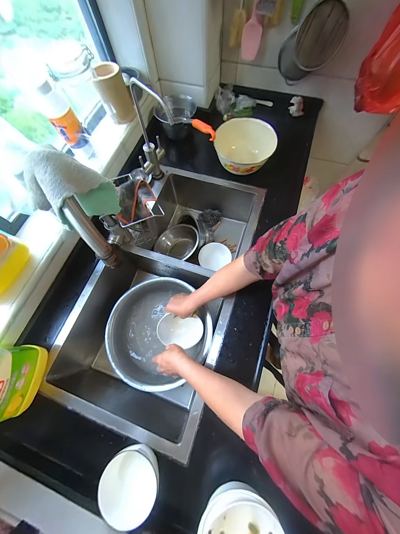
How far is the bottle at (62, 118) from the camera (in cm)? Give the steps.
Endpoints: (40, 84), (83, 148)
Real size: about 20.6 cm
Size in pixels = sqrt((83 - 40)^2 + (148 - 84)^2) = 77 px
Focal length: about 190 px
Distance = focal length * real size / size in pixels = 190 * 20.6 / 77 = 50.8 cm
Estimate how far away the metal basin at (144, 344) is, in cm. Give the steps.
Endpoints: (157, 277), (157, 393)
Real size: about 39.6 cm
Size in pixels = 393 - 277 = 116 px
Distance = focal length * real size / size in pixels = 190 * 39.6 / 116 = 64.9 cm
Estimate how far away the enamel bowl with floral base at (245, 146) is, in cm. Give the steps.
Endpoints: (213, 144), (277, 144)
Real size: about 22.1 cm
Size in pixels = 277 - 213 = 64 px
Distance = focal length * real size / size in pixels = 190 * 22.1 / 64 = 65.6 cm
